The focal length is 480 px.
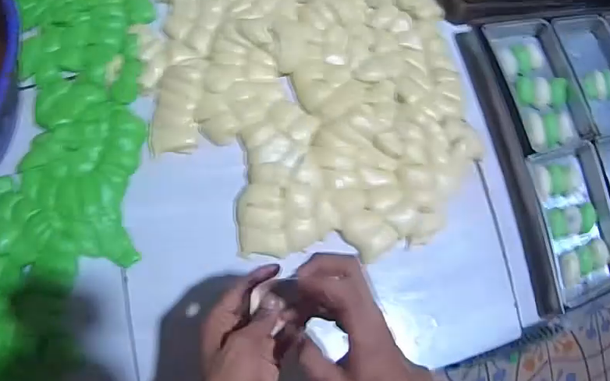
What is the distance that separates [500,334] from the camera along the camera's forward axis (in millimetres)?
580

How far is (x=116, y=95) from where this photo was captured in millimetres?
616

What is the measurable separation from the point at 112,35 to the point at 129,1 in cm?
6.4

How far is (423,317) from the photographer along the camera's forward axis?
0.581m

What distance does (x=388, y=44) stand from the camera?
68.6 centimetres

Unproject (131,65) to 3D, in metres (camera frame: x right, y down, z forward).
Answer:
(-0.244, -0.175, 0.629)

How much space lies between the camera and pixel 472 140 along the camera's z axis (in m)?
0.658

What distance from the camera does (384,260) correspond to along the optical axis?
23.74 inches

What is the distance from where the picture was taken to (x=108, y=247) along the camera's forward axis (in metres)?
0.556

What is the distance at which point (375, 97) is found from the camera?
2.141ft

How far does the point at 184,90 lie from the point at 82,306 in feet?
1.026

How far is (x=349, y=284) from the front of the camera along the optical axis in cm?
33.6

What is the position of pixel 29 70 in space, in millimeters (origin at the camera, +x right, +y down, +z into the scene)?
(-407, -173, 612)

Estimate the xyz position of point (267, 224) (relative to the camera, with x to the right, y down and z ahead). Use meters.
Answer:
(-0.045, 0.042, 0.583)
